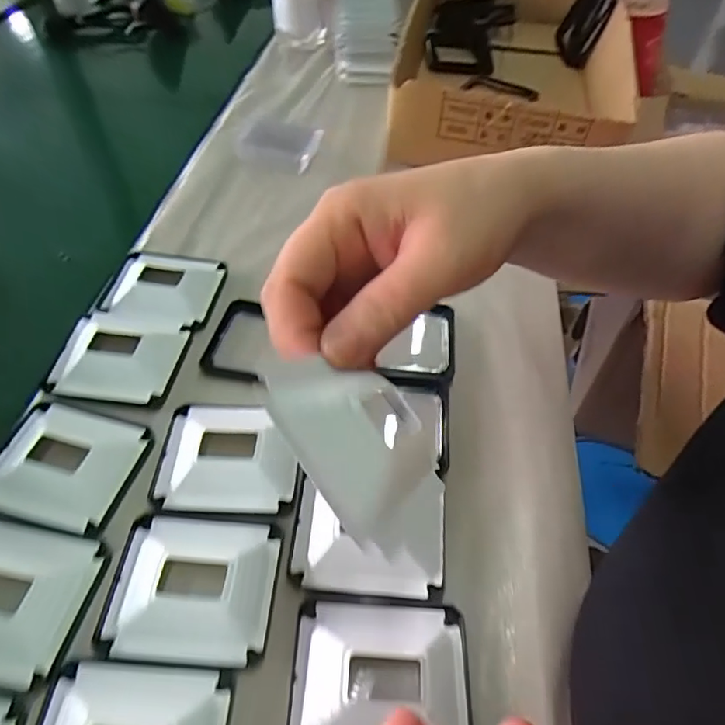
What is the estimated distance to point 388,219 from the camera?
0.190m

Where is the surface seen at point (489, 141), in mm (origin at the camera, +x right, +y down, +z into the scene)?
(112, -195, 463)

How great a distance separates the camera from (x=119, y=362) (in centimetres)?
33.0

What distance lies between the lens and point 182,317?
0.370 meters

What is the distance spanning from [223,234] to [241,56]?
1.524ft

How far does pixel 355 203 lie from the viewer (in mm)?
190

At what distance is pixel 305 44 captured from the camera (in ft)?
2.129

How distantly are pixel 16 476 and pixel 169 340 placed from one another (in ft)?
0.382

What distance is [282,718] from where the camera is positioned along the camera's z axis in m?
0.228

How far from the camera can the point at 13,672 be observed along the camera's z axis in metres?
0.235

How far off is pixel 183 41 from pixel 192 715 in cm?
78.3

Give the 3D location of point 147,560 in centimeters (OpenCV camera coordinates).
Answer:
(-10.8, 10.0, 26.5)

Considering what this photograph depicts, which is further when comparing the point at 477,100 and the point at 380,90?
the point at 380,90

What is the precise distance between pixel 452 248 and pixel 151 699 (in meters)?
0.225

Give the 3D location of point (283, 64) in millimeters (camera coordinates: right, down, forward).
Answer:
(-95, -357, 631)

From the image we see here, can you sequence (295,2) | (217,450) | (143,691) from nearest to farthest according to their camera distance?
(143,691) → (217,450) → (295,2)

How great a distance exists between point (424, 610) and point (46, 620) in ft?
0.585

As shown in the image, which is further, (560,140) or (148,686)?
(560,140)

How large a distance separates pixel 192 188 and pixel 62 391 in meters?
0.208

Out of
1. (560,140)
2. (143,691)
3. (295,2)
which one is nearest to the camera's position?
(143,691)

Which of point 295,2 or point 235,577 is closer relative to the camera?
point 235,577

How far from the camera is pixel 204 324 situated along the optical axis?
1.222 ft

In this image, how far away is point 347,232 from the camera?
0.189 meters
